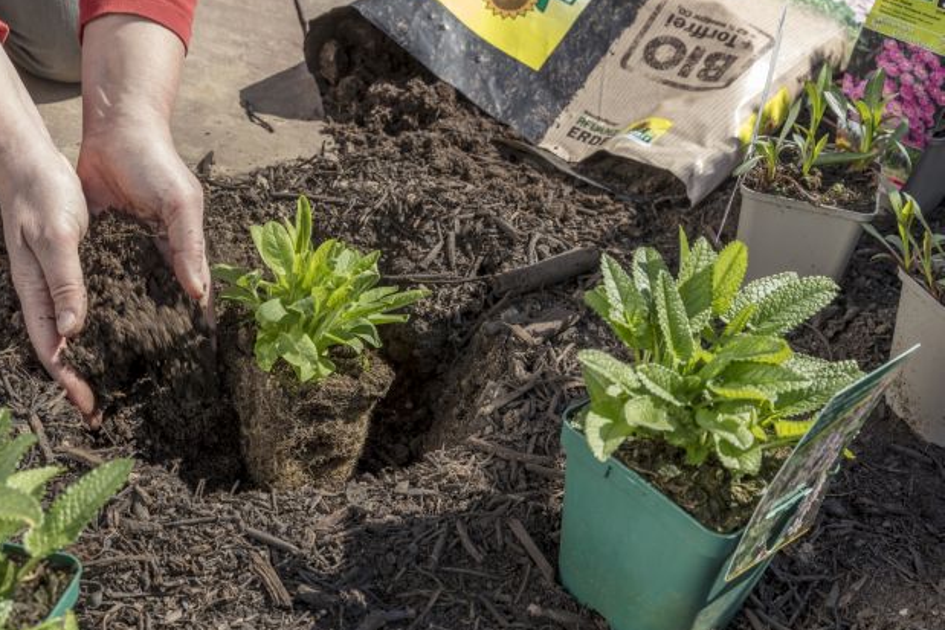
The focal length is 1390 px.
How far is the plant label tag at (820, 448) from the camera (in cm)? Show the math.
Edges: (919, 345), (724, 581)
True size ~ 14.9 cm
Apparent size = sqrt((919 - 724)**2 + (581 - 345)**2) = 306 px
Distance from the camera = focal length * true size / apparent size = 1390 * 14.9 / 306 = 67.7 cm
